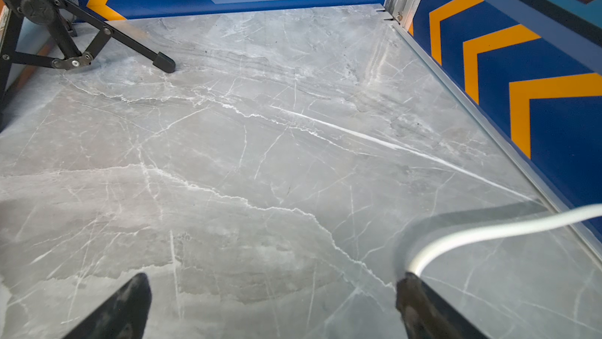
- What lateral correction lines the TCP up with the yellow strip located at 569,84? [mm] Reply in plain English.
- I'd say 277 mm right.
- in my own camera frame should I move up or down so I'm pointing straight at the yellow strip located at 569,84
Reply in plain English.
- Go up.
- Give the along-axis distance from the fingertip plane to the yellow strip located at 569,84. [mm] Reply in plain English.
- I'd say 174 mm.
